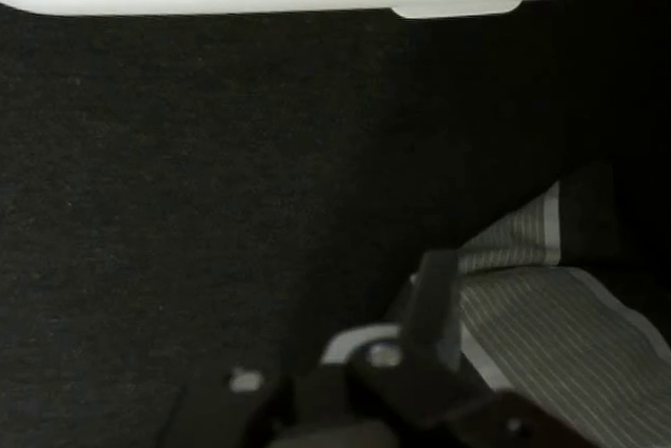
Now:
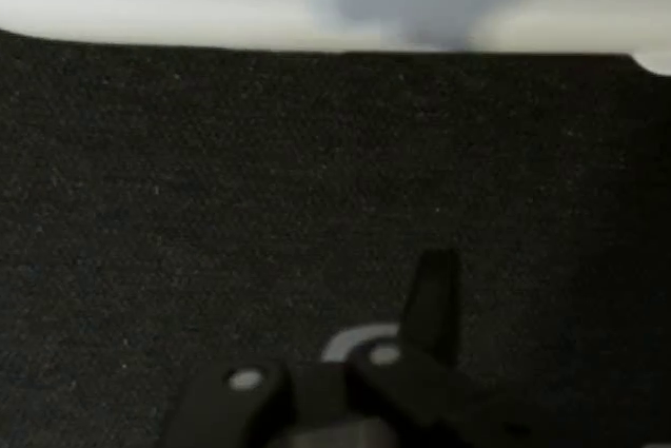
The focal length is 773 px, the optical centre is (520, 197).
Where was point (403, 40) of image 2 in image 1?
[263, 5]
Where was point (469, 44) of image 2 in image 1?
[300, 6]
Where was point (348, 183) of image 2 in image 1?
[217, 69]
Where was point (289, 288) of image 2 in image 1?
[182, 143]
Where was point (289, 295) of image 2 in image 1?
[182, 148]
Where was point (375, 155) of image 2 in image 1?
[235, 48]
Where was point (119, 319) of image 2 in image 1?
[59, 173]
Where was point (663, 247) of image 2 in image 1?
[440, 100]
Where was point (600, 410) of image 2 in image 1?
[407, 209]
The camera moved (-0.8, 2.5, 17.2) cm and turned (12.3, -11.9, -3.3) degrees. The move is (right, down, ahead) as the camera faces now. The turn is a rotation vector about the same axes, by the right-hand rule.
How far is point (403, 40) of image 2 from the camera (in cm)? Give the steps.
Match in image 1: (263, 5)
Lens distortion: small
With the camera's turn undone = (263, 5) rotated by (-12.3, 11.9, 3.3) degrees = (443, 171)
Shift in y = 171 - 40 = 131 px
Pixels from centre = 171 - 197 = -26 px
Depth = (focal length * move down - pixels from centre * move ahead) / shift = (773 * 2.5 - (-26) * 17.2) / 131 = (1932.5 - (-447.2)) / 131 = 2379.7 / 131 = 18.2 cm
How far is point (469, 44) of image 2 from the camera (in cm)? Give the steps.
Match in image 1: (300, 6)
Lens distortion: small
With the camera's turn undone = (300, 6) rotated by (-12.3, 11.9, 3.3) degrees = (476, 173)
Shift in y = 173 - 44 = 129 px
Pixels from centre = 173 - 197 = -24 px
Depth = (focal length * move down - pixels from centre * move ahead) / shift = (773 * 2.5 - (-24) * 17.2) / 129 = (1932.5 - (-412.8)) / 129 = 2345.3 / 129 = 18.2 cm
